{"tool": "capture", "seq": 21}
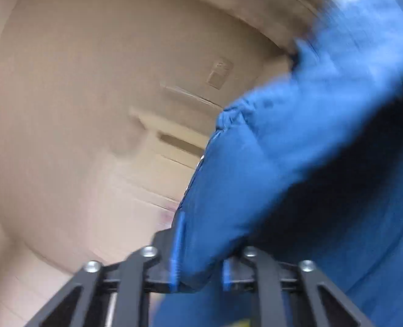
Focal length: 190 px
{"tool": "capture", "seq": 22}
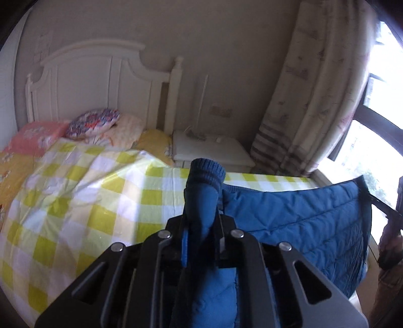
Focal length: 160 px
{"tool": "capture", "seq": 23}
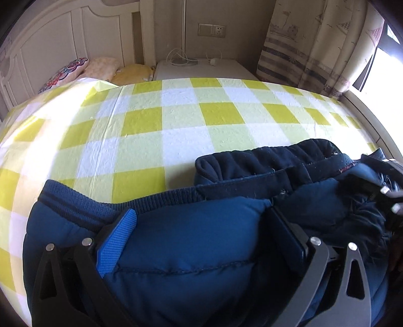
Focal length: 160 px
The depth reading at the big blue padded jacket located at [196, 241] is 0.090 m.
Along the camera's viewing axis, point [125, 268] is 0.079 m out.
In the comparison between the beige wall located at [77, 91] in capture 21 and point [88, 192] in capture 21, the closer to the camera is the beige wall located at [77, 91] in capture 21.
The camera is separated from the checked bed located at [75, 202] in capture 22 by 0.251 m.
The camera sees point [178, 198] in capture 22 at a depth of 0.425 m.
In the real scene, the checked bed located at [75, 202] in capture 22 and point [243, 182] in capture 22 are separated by 0.520 m, point to point.
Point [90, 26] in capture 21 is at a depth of 0.762 m.
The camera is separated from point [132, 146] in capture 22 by 0.846 m.
